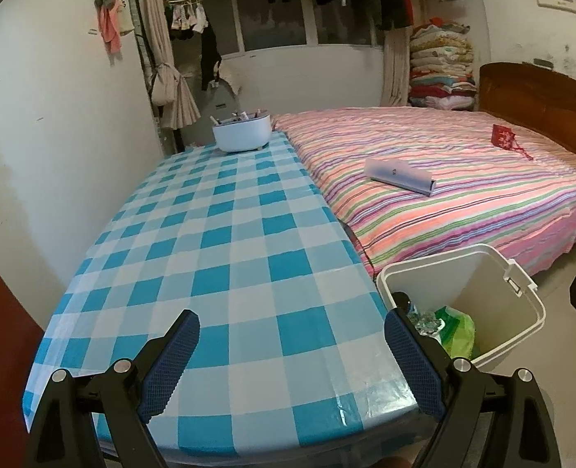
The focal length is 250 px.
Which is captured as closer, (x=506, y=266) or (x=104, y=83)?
(x=506, y=266)

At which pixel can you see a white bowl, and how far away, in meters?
[242, 134], 0.823 meters

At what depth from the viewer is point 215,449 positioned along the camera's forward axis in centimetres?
15.7

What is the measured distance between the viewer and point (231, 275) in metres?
0.35

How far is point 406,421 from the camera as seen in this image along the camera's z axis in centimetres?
17.5

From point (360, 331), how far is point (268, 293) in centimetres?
12.4

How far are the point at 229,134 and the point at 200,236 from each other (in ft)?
1.69

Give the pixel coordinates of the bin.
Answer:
(508,305)

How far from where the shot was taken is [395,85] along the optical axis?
237.6cm

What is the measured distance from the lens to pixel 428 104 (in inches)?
84.27

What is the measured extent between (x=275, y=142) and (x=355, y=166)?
1.410 ft

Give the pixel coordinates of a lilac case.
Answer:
[399,176]

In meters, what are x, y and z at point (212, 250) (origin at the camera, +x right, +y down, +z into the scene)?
(-0.125, 0.026, 0.407)

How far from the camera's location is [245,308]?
0.972ft

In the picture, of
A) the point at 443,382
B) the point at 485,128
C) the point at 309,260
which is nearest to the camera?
the point at 443,382

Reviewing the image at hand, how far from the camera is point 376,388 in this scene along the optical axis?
19.1cm

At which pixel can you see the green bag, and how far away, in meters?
(456,326), 0.292 meters

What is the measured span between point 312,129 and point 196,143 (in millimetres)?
1444

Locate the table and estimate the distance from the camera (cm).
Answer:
(223, 239), 42.8 cm

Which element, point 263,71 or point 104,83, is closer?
point 104,83

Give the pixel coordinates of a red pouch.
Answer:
(504,136)

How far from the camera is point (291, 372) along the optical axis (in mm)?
219

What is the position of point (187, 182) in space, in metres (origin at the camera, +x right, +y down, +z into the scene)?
(-0.303, -0.157, 0.715)
